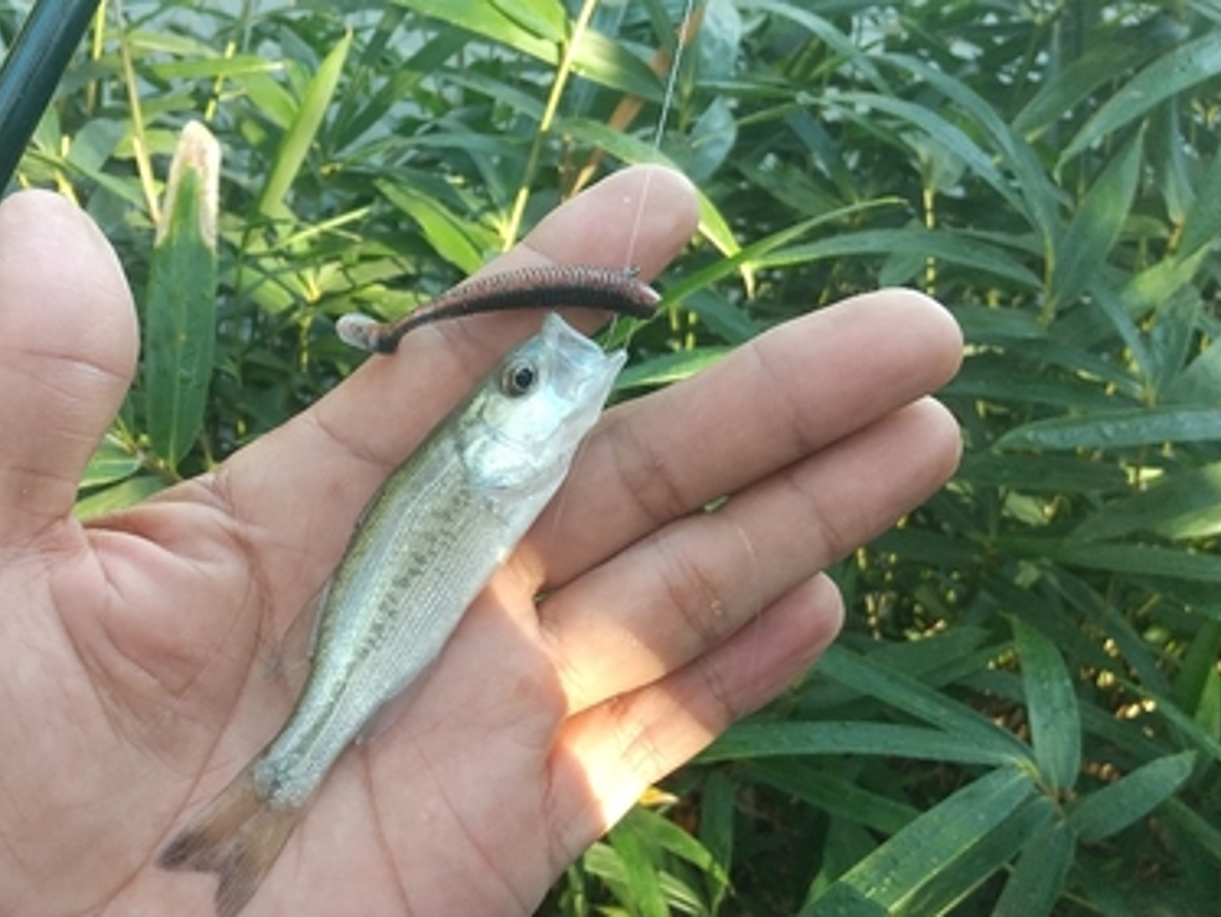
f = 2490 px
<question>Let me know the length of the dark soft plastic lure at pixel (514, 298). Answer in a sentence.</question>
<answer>I'd say 1.9 inches.</answer>
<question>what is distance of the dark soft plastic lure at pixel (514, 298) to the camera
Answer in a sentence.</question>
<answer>That's 15.0 inches.</answer>
